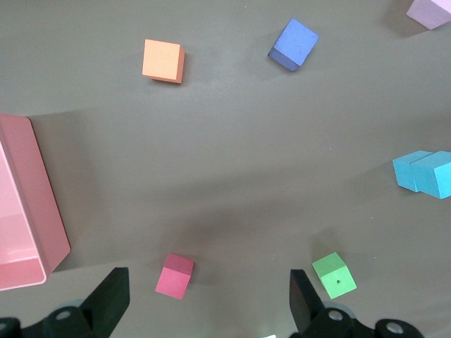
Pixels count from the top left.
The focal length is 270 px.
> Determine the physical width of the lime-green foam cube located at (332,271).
6.0cm.
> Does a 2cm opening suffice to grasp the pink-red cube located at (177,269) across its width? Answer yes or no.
No.
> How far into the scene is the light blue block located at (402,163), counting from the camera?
55.5cm.
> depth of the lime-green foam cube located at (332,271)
56.8cm.
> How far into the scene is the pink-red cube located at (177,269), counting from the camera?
56.3cm.
